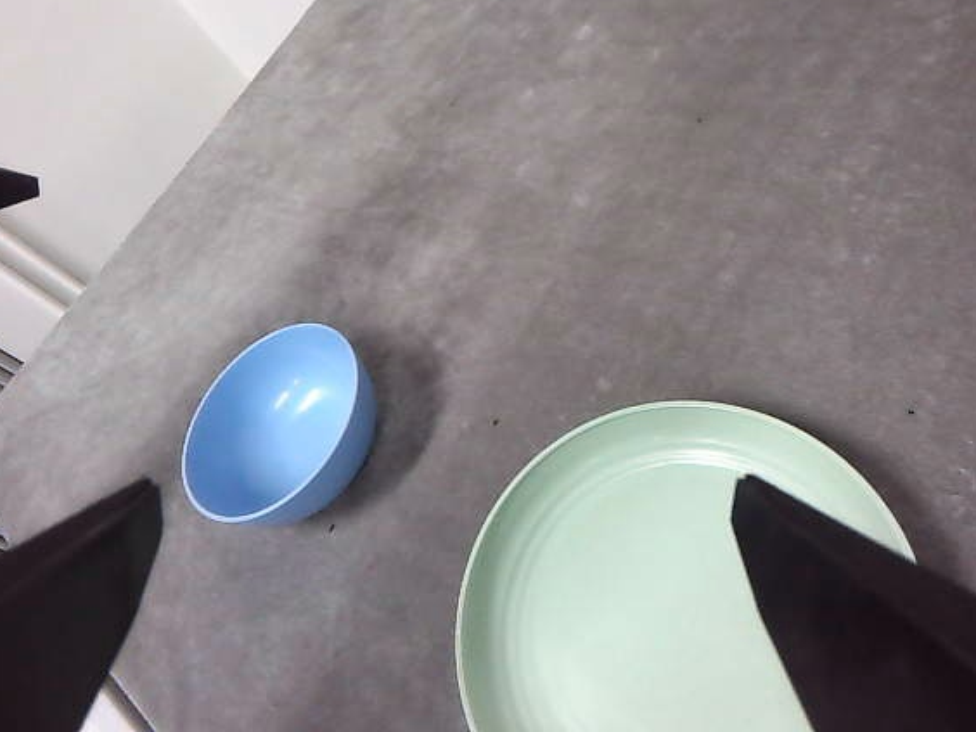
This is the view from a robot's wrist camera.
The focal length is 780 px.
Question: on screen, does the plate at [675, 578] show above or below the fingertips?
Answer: below

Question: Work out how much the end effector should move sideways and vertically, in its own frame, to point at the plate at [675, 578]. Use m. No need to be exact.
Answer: 0.10 to the right, 0.17 down

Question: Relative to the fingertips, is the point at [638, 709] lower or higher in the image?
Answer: lower

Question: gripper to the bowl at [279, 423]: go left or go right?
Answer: left

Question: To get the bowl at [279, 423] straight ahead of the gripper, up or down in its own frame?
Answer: down

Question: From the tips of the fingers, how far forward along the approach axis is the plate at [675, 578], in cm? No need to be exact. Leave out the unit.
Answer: 19

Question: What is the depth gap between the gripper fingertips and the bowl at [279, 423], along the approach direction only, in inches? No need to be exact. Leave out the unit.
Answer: 14

